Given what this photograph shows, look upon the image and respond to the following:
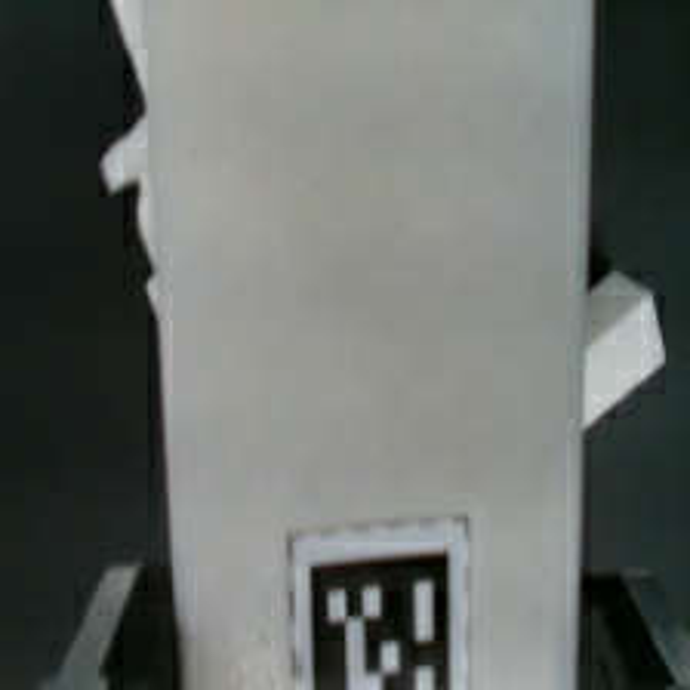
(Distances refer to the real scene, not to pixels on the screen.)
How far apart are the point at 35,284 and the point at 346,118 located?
22.4cm

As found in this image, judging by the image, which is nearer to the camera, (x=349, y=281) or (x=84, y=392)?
(x=349, y=281)

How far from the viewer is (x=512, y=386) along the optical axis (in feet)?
0.225

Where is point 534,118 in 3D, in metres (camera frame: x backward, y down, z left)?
(-0.065, -0.017, -0.025)

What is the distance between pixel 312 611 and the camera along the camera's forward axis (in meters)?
0.070

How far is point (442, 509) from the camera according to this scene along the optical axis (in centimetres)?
7.0

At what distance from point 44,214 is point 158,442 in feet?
0.261

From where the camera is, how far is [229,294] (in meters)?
0.066

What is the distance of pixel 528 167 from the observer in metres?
0.066

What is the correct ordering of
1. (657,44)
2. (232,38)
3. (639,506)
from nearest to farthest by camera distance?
(232,38), (657,44), (639,506)

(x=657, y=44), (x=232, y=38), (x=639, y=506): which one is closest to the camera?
(x=232, y=38)

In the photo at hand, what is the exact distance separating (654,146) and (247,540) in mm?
242

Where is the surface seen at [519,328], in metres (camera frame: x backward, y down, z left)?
(-0.068, -0.001, -0.024)

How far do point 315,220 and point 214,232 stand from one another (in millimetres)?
14

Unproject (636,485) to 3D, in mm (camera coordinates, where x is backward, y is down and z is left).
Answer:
(-265, 44, -155)

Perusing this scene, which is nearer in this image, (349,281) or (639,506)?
(349,281)

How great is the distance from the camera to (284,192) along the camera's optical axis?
6.5 cm

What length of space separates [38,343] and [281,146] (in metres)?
0.223

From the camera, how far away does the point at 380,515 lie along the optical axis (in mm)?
69

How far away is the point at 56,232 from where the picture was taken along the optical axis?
229 millimetres

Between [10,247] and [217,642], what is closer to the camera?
[217,642]

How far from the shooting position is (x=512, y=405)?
0.069 m
